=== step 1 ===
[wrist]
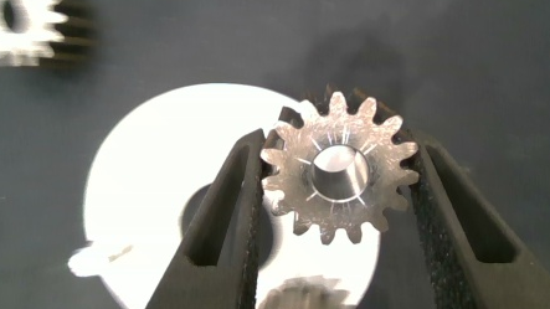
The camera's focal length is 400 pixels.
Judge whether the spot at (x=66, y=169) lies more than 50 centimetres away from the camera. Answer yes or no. No
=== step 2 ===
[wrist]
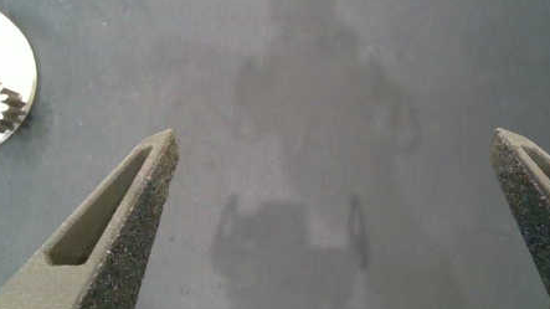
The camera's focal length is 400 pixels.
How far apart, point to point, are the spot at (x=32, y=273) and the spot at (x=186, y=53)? 30.6 centimetres
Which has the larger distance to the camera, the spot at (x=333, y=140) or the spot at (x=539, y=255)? The spot at (x=333, y=140)
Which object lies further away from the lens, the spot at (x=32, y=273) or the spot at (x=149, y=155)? The spot at (x=149, y=155)
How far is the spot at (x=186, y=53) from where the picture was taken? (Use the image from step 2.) 36.1 centimetres
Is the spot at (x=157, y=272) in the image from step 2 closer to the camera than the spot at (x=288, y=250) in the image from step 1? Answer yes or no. No
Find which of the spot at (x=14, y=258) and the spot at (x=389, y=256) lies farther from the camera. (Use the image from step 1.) The spot at (x=14, y=258)
